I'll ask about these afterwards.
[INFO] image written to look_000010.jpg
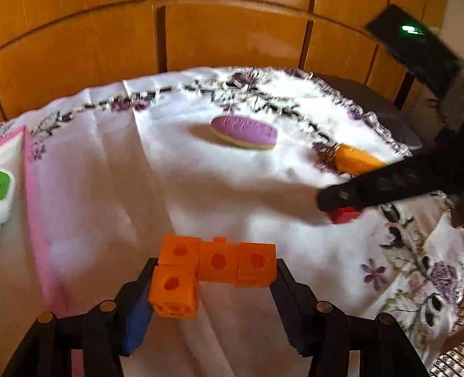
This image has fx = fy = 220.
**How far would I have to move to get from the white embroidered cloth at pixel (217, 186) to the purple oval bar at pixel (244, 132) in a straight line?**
7.0 cm

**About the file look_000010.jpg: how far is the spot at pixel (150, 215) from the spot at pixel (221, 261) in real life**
8.2 cm

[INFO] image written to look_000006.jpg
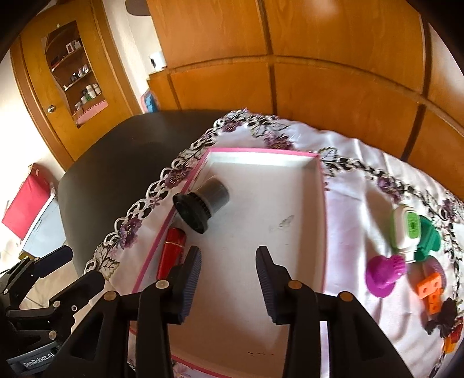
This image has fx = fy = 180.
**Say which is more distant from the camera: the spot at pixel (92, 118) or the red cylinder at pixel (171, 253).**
The spot at pixel (92, 118)

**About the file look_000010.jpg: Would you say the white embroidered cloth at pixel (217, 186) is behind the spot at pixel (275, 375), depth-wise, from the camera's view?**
Yes

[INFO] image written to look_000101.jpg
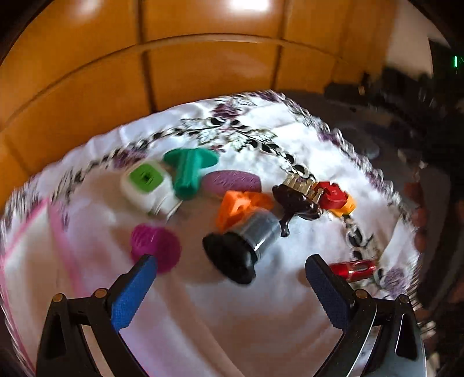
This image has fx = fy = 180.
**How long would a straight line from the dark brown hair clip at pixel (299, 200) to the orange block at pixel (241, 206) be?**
6.0 cm

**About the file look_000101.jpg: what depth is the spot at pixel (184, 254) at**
18.1 cm

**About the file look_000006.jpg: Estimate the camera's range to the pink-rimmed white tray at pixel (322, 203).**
19.5 cm

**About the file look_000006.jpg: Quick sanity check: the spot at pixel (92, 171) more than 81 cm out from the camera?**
No

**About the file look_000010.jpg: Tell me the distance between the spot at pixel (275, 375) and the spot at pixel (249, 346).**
2.5 cm

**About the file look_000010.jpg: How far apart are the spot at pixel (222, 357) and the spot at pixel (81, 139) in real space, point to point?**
26.4 cm

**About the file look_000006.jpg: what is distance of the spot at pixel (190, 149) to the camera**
37.1 cm

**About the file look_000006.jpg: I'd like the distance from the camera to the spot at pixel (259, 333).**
14.3 cm

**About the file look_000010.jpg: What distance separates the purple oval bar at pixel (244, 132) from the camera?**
22.7 cm

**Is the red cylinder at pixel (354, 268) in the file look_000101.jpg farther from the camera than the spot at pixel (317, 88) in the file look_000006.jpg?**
No

